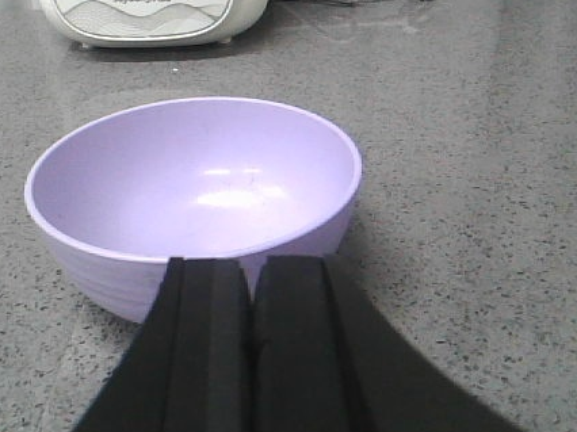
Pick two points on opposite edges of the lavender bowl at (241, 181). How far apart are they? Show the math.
Physical size ≈ 12.5 cm
Edge pixels: (46, 242), (355, 146)
Apparent size = √((355 − 46)² + (242 − 146)²) = 324 px
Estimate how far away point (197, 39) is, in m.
0.55
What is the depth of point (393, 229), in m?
0.32
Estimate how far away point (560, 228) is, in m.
0.32
